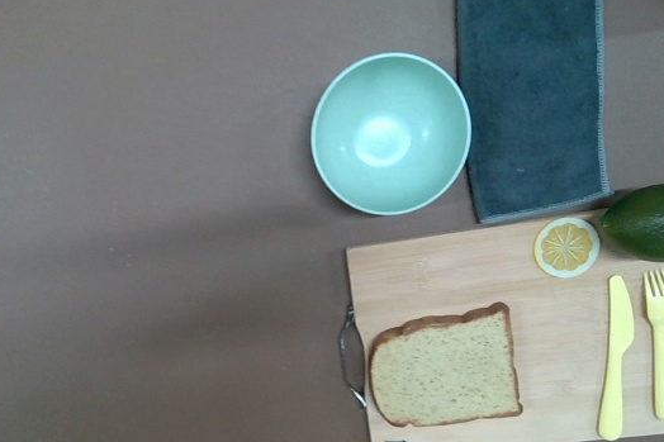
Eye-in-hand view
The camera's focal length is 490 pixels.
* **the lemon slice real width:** 5.9cm
